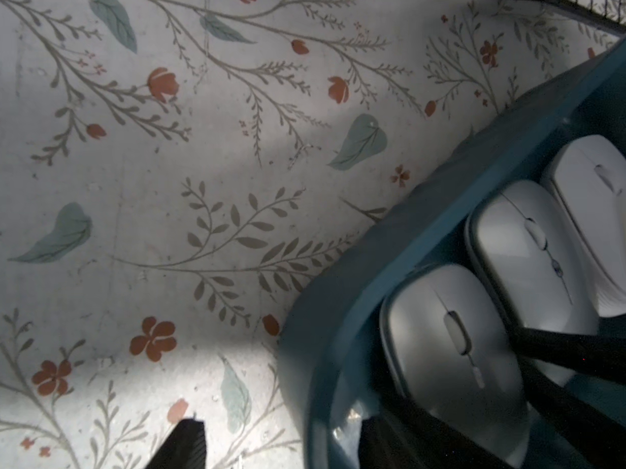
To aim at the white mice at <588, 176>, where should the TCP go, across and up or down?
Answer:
right 15.8 cm, up 3.7 cm
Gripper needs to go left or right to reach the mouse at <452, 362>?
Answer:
right
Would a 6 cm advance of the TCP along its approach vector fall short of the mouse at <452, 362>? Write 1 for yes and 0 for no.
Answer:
0
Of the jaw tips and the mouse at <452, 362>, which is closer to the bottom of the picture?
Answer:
the jaw tips
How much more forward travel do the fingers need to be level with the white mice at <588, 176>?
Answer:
10.6 cm
